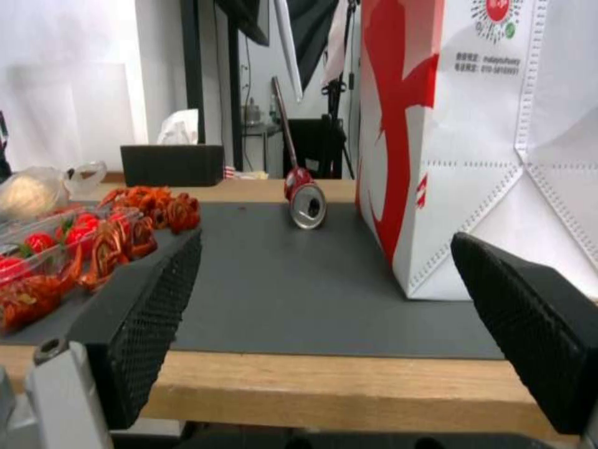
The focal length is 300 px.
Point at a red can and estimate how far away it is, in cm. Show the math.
Position in the image: (306, 198)
Edge pixels: (289, 202), (323, 192)
Span in the image = √((323 - 289)² + (202 - 192)²) = 35 px
Real span ≈ 5.1 cm
Depth = focal length · real span / span in the image = 300 · 5.1 / 35 = 43.7 cm
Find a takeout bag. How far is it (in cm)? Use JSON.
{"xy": [478, 139], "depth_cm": 24.9}
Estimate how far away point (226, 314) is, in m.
0.264
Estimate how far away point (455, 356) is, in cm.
21.1
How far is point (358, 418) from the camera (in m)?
0.186
